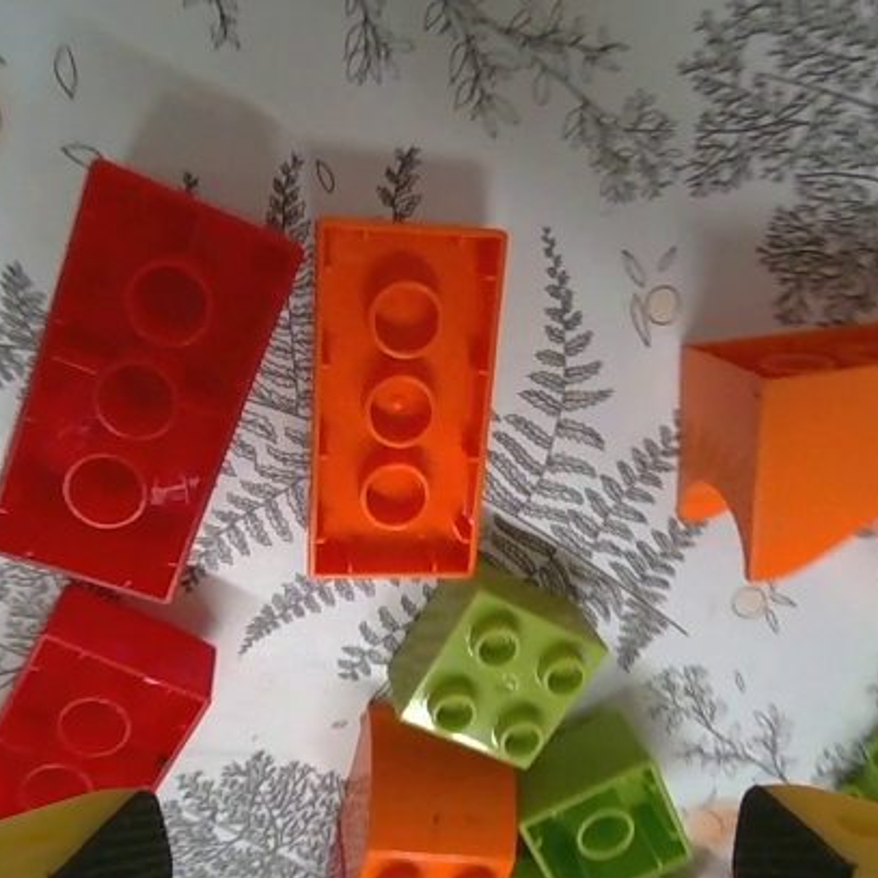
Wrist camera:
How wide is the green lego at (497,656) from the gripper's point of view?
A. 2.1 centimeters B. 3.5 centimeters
B. 3.5 centimeters
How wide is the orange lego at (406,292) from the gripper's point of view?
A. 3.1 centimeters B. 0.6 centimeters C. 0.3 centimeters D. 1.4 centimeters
A. 3.1 centimeters
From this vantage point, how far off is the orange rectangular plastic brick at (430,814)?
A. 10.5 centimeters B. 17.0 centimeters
B. 17.0 centimeters
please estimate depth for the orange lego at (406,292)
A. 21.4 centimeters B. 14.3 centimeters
B. 14.3 centimeters
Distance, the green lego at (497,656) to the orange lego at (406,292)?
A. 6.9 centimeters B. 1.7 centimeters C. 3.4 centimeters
A. 6.9 centimeters
